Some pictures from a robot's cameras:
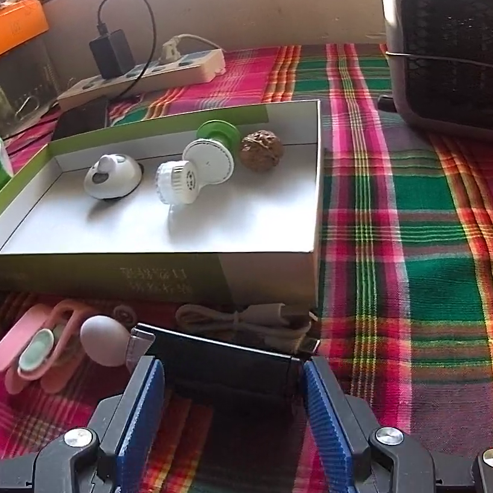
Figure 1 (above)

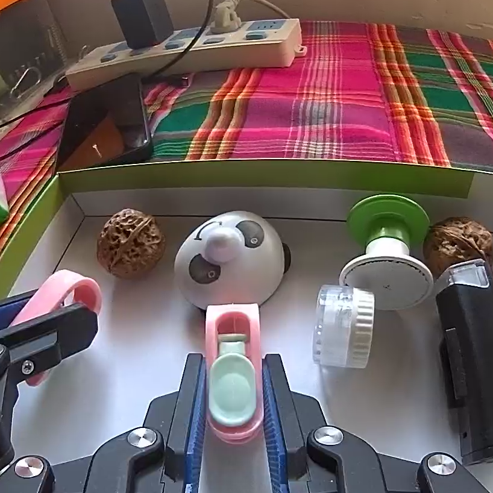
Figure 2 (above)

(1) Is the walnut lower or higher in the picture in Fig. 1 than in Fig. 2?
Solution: higher
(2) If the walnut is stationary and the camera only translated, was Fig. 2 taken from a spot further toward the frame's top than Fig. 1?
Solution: yes
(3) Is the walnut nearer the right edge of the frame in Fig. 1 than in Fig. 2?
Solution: yes
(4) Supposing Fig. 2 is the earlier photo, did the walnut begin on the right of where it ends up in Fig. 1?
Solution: no
